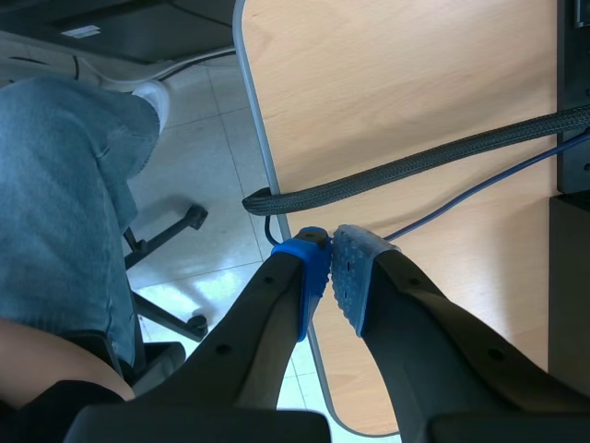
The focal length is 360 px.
What is the depth value of the wooden desk @ [395, 102]?
a) 29.3cm
b) 16.9cm
c) 50.7cm
a
Would you say the surface at [516, 45] or the surface at [155, 396] is farther from the camera?
a) the surface at [155, 396]
b) the surface at [516, 45]
b
Find the depth of the surface at [164, 39].
a) 102.8cm
b) 33.2cm
c) 48.4cm
d) 70.5cm
d
Say the depth of the surface at [474, 141].
a) 5.8cm
b) 27.4cm
c) 12.6cm
b
Determine the additional camera distance of the surface at [78, 60] over the surface at [76, 51].
a) 11.1cm
b) 19.7cm
b
How far is the surface at [78, 60] located from the wooden desk @ [395, 102]?
a) 50.4cm
b) 91.2cm
c) 299.2cm
d) 165.2cm
b
